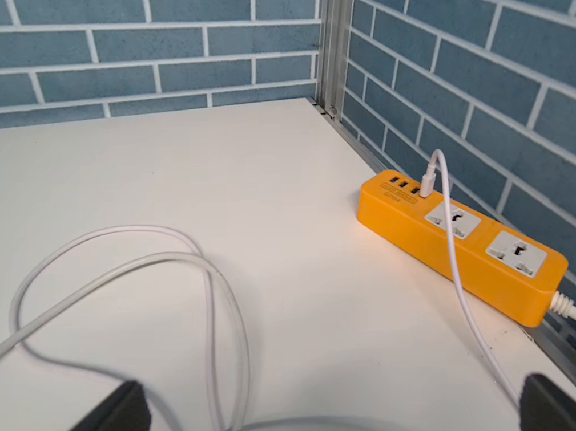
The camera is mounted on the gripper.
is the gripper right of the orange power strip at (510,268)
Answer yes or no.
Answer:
No
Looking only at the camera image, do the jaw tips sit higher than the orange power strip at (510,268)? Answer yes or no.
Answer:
No.
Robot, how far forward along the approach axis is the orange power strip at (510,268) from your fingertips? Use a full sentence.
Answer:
Moving straight along its axis, the tool tip reaches the level of the orange power strip at (510,268) after 14.6 centimetres.
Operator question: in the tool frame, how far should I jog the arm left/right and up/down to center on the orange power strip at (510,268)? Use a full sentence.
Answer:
In the end effector's frame, pointing the fingers straight at the orange power strip at (510,268) calls for a shift of 12.7 centimetres to the right and 8.6 centimetres down.
